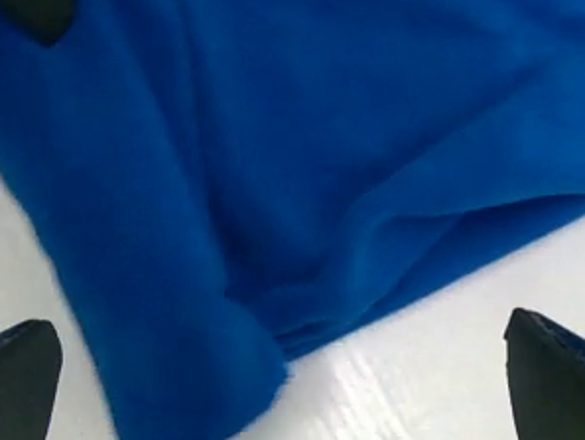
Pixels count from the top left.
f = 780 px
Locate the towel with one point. (363, 109)
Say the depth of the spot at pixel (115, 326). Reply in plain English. Roughly 9.2 in.
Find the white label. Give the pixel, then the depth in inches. I'd need a view that shows the white label, and this one doesn't.
